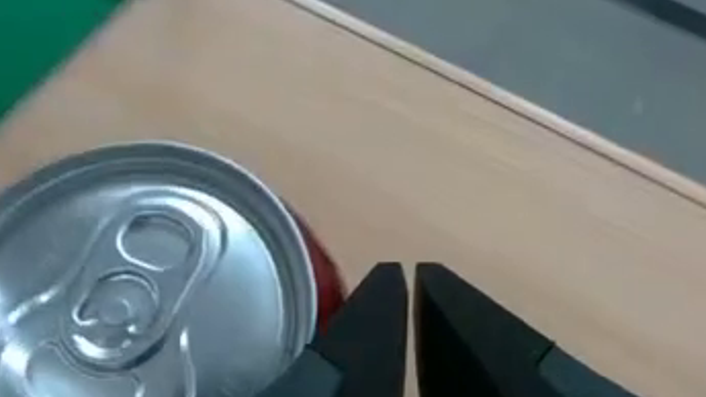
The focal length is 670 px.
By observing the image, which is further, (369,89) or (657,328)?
(369,89)

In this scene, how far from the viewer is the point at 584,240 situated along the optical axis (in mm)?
232

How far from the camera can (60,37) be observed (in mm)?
321

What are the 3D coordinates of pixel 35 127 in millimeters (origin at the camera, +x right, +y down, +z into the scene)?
(-117, -26, 246)

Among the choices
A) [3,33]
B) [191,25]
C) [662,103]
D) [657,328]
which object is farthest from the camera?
[662,103]

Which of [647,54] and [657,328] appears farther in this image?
[647,54]

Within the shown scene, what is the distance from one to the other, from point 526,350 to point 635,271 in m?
0.173

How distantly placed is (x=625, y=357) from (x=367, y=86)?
0.435ft

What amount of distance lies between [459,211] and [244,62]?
10.3 centimetres

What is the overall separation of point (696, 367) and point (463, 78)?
145 millimetres

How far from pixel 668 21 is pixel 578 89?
0.299m

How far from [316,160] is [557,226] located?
0.292ft

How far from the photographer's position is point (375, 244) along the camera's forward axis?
0.229m

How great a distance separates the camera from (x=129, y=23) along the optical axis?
10.61 inches

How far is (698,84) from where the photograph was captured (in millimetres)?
1342

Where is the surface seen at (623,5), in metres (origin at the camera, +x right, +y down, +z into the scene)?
(0.590, -0.423, 1.437)

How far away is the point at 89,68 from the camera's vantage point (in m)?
0.259

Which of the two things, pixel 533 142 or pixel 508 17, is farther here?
pixel 508 17

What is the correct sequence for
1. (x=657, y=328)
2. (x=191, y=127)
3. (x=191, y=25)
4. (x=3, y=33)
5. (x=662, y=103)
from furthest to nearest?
(x=662, y=103) > (x=3, y=33) > (x=191, y=25) > (x=191, y=127) > (x=657, y=328)

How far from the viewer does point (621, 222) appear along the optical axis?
23.6cm

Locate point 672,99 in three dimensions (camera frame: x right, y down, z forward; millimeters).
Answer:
(640, -199, 1322)

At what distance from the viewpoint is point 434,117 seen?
0.831ft

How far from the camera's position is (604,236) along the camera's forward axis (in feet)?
0.765
